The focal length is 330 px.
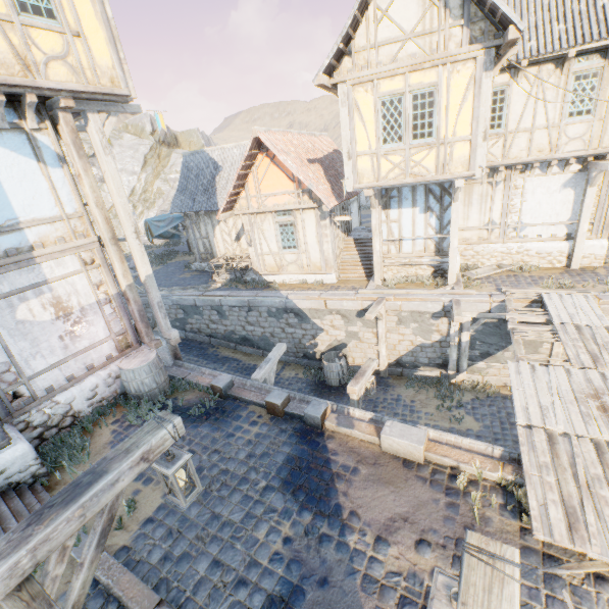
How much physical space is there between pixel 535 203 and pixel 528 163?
1.49 metres

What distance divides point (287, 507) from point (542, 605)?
11.2ft

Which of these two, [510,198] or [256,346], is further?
[256,346]

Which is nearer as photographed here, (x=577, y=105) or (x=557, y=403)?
(x=557, y=403)

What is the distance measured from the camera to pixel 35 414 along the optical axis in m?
7.03

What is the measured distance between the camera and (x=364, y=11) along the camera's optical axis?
8.78 metres

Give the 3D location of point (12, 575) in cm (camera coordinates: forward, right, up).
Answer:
(206, -185, -172)

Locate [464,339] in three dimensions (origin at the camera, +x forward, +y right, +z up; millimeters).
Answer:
(11534, 5697, -1240)

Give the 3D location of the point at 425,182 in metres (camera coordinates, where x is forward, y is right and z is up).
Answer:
(10.09, 3.74, 3.76)

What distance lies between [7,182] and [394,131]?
952 cm

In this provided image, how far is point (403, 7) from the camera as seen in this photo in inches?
337

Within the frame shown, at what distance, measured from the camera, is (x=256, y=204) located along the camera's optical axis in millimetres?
14183

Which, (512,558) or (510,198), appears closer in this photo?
(512,558)

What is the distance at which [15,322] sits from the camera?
6.77 meters

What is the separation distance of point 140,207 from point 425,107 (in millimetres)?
34844

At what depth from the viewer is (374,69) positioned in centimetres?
925

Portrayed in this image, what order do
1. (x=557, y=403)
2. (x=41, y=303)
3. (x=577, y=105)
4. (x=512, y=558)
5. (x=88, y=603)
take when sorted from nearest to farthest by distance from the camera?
(x=512, y=558) < (x=88, y=603) < (x=557, y=403) < (x=41, y=303) < (x=577, y=105)

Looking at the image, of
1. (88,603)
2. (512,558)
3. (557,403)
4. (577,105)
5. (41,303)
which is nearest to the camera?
(512,558)

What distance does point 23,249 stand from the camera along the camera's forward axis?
679cm

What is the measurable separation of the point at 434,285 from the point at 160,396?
1020cm

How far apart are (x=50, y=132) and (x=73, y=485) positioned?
763 cm

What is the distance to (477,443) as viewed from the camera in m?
5.76

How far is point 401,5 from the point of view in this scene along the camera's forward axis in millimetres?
8556
